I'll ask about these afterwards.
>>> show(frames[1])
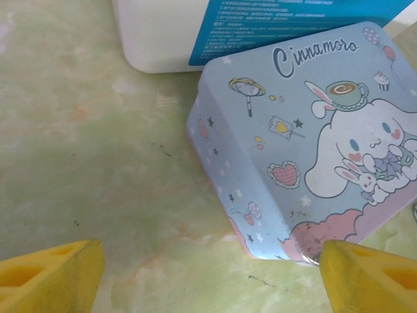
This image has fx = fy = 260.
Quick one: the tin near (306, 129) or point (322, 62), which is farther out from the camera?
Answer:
Point (322, 62)
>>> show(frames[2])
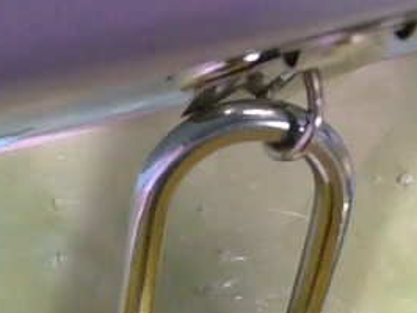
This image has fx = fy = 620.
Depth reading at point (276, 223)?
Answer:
~10.8 cm
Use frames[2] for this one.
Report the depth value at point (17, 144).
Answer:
~9.4 cm
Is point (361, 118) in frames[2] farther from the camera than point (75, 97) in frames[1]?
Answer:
No
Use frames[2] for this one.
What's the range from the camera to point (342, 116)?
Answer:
~11.3 cm
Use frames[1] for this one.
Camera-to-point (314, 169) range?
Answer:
~14.3 cm
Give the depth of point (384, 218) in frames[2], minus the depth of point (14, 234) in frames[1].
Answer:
-4.2 cm
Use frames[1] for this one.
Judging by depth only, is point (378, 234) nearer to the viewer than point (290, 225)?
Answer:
No
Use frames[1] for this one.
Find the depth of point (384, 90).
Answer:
~18.3 cm
